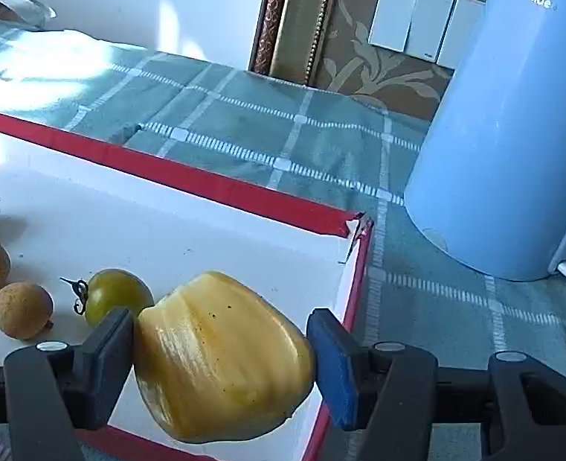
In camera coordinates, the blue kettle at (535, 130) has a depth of 35 centimeters.
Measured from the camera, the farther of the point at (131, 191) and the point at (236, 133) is the point at (236, 133).
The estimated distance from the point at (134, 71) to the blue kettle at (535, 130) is 40 centimeters.
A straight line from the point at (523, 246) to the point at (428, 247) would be 7 centimeters long.
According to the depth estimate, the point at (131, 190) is 36 centimeters from the camera.
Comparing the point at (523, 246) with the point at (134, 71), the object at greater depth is the point at (134, 71).
